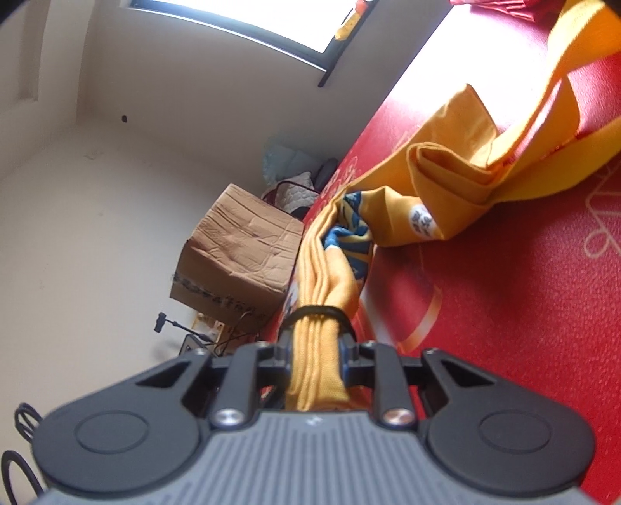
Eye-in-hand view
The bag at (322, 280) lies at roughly 161 mm from the camera.
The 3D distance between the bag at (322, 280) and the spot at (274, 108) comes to 1538 mm.
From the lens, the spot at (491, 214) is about 155 mm away.
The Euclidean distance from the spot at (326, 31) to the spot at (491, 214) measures 1557 mm.
